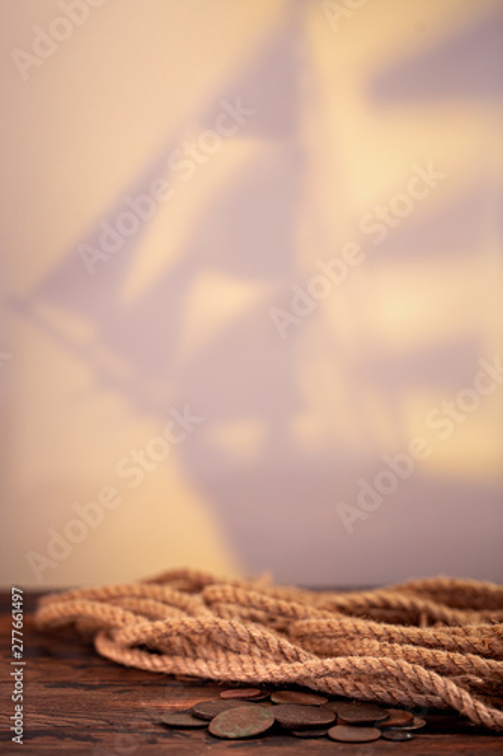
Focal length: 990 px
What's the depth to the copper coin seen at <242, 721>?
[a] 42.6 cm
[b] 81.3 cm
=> a
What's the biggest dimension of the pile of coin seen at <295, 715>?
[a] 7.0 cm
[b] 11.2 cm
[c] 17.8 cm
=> b
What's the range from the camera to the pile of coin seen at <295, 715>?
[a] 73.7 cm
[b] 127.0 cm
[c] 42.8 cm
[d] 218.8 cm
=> c
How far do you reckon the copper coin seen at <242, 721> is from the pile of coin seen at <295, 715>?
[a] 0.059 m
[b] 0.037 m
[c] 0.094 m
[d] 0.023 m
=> d
